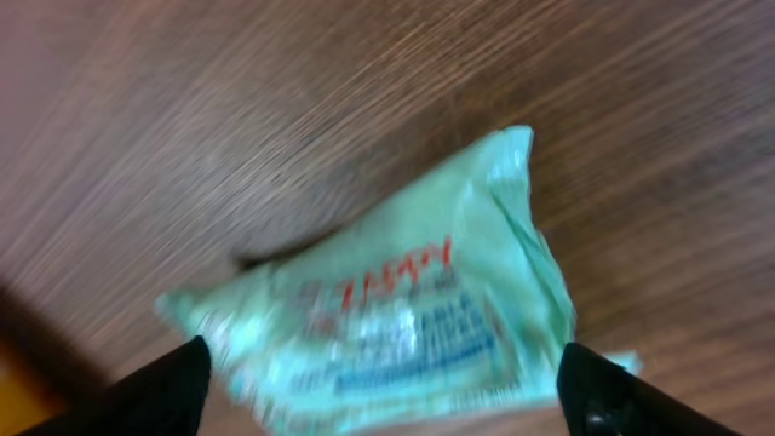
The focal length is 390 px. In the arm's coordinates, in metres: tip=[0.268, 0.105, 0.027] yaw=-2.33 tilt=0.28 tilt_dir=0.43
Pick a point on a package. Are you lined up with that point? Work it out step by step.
Package: pixel (402, 327)
Spot straight below the gripper: (403, 310)
Gap right in the picture ≈ 0.001 m
Gap up in the picture ≈ -0.005 m
Picture right, in the arm's axes = (cos(yaw), sin(yaw)) = (cos(-2.33), sin(-2.33)) = (-0.688, -0.725)
Picture up, in the arm's axes = (-sin(yaw), cos(yaw)) = (0.725, -0.688)
Move = gap right * picture right + gap up * picture up = 0.001 * (-0.688, -0.725) + (-0.005) * (0.725, -0.688) = (-0.004, 0.003) m
Target = tip + move = (0.268, 0.105) + (-0.004, 0.003) = (0.264, 0.108) m
Distance to move = sqrt((-0.004)^2 + 0.003^2) = 0.005 m
Lined up (within 0.02 m)? 0.005 < 0.02, so yes
